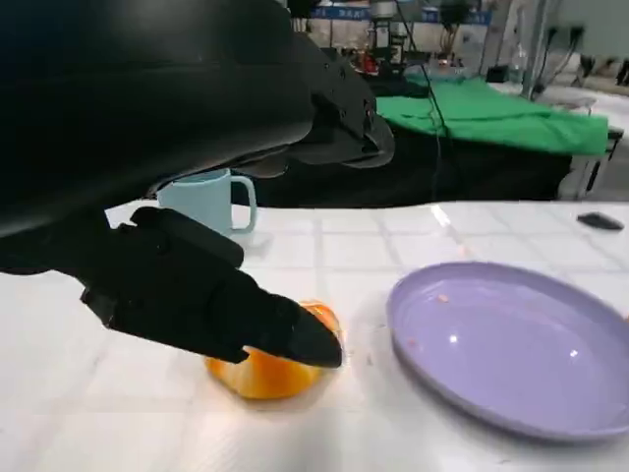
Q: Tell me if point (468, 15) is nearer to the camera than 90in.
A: No.
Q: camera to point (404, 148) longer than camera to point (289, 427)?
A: Yes.
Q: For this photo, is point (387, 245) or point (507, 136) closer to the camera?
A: Point (387, 245).
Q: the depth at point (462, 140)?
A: 29.6in.
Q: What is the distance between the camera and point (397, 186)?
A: 30.3in.
